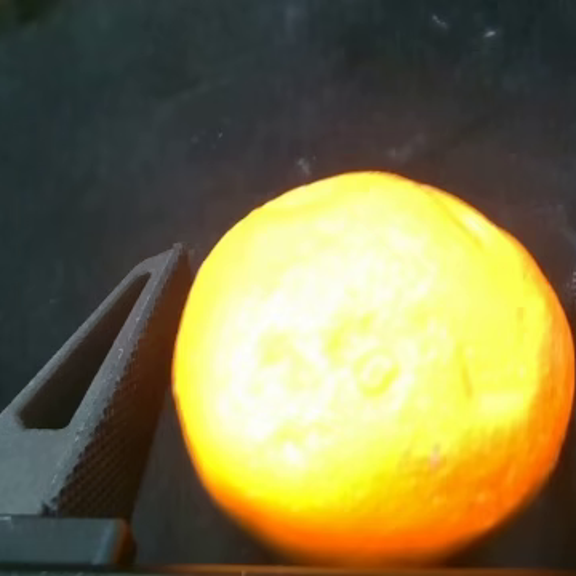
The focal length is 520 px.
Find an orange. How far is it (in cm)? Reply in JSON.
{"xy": [373, 367], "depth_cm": 7.0}
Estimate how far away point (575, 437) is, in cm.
12.7
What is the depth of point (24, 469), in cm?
7.0
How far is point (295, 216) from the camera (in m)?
0.085
